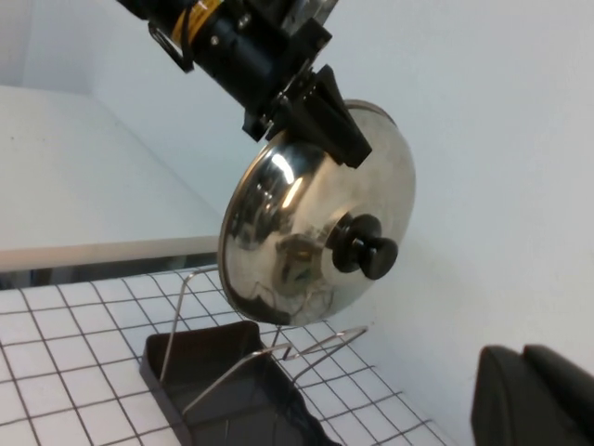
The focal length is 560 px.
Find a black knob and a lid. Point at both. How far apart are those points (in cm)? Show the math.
Black knob: at (357, 245), depth ≈ 42.6 cm
Lid: at (314, 228), depth ≈ 41.2 cm
Gap across the image ≈ 3.6 cm
Depth gap = 42.6 - 41.2 = 1.4 cm
Straight-line distance = √(gap across the image² + depth gap²) = √(3.6² + 1.4²) = 3.9 cm
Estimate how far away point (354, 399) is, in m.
0.67
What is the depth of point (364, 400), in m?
0.67
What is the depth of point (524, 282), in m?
0.59
